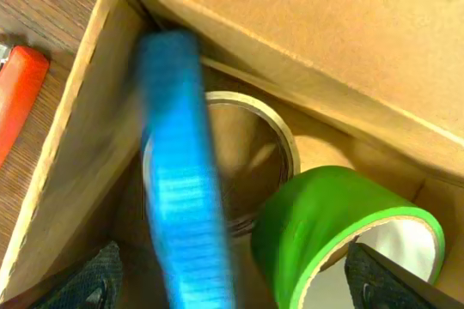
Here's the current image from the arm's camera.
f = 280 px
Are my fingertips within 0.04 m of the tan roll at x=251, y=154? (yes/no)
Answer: No
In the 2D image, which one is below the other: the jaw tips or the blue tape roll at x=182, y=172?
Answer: The jaw tips
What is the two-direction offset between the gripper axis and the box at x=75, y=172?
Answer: Left: 0.057 m and up: 0.024 m
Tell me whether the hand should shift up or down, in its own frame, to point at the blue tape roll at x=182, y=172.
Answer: Up
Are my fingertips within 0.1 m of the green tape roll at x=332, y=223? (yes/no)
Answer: Yes
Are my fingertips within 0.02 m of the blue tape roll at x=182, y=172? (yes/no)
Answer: No
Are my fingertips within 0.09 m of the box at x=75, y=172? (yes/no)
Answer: Yes
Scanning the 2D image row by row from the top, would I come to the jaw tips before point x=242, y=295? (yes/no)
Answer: Yes
